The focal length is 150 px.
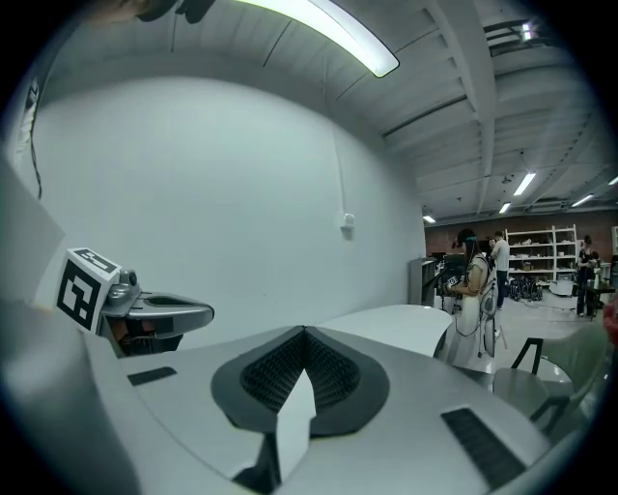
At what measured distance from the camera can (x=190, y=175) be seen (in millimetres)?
448

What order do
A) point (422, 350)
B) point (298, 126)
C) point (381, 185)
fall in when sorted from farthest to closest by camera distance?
point (381, 185), point (298, 126), point (422, 350)

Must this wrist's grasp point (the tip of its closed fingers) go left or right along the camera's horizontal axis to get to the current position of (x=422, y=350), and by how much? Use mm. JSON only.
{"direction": "right", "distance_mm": 453}

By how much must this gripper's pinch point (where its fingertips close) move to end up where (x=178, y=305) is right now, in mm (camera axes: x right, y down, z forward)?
(-154, 13, 36)

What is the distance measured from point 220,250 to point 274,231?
242 mm

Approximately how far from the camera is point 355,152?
1021 mm

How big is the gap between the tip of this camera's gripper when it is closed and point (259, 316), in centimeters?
56.1

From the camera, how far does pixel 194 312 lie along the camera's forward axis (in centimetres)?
14.4

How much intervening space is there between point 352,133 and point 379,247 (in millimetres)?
1013

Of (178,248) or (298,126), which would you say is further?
(298,126)

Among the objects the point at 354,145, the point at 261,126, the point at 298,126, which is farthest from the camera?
the point at 354,145

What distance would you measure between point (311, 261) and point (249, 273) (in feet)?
1.02

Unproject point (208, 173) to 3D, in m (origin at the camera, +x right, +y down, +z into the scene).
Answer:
(-0.399, -0.326, 0.486)

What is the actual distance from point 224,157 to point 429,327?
1.25 m

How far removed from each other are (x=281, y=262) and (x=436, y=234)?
6053 millimetres

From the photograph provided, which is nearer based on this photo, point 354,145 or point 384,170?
point 354,145

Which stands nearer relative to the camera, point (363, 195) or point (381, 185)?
point (363, 195)

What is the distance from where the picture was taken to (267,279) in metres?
0.62

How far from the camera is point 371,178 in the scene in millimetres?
1106

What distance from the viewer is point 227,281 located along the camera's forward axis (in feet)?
1.72

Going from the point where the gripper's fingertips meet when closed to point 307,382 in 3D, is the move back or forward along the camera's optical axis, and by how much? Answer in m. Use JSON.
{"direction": "forward", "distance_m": 0.249}

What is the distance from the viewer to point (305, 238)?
0.73 meters

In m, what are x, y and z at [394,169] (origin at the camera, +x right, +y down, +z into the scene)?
(1.040, -0.989, 1.433)

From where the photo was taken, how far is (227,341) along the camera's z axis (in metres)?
0.50

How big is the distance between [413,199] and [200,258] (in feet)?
7.94

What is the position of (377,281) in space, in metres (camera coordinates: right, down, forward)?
(0.554, 0.221, 1.067)

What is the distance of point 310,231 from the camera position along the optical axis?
0.74 m
